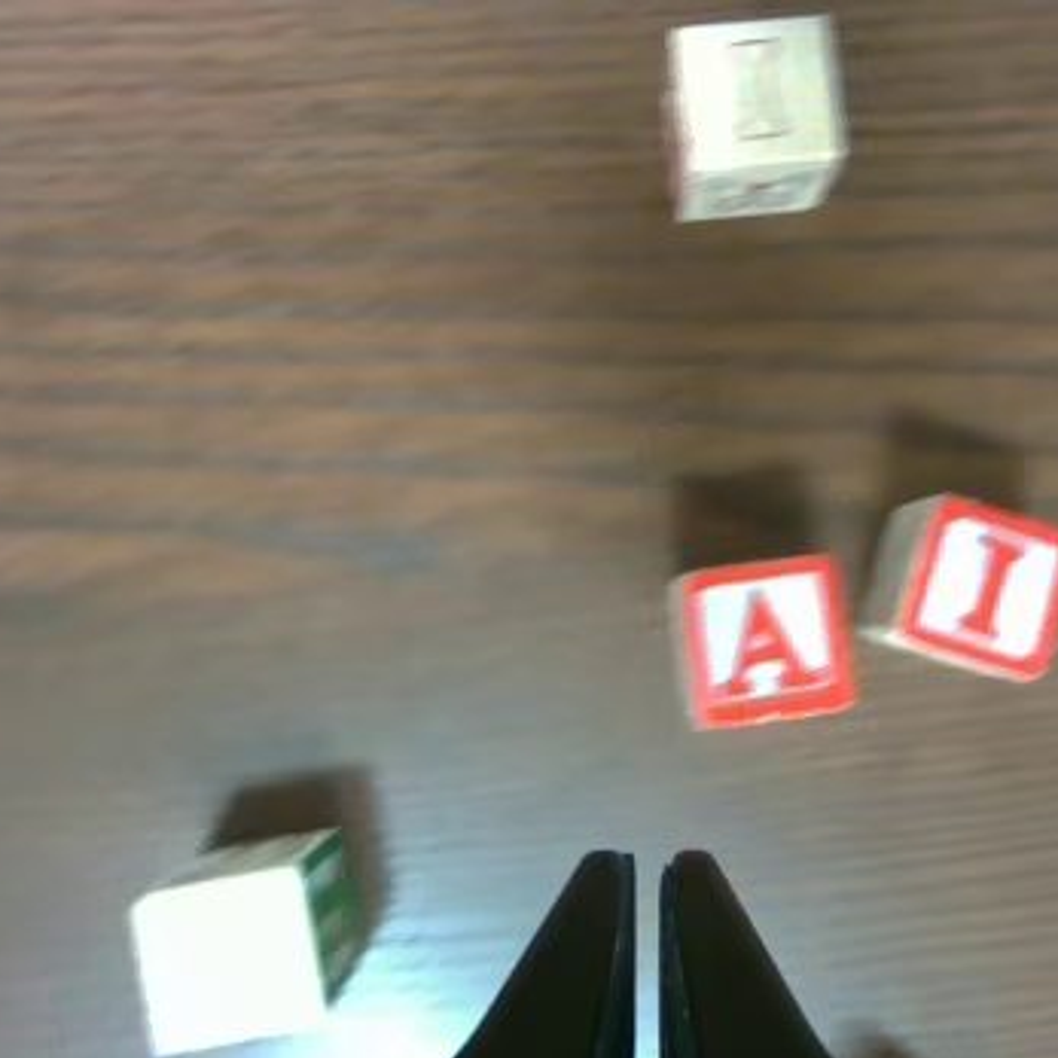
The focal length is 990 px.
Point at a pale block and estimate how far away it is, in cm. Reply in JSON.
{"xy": [751, 102], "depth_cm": 19.3}
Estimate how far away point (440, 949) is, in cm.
21.4
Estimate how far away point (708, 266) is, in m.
0.222
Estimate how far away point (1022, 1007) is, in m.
0.218
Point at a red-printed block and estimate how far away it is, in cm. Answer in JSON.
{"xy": [760, 611], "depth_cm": 18.9}
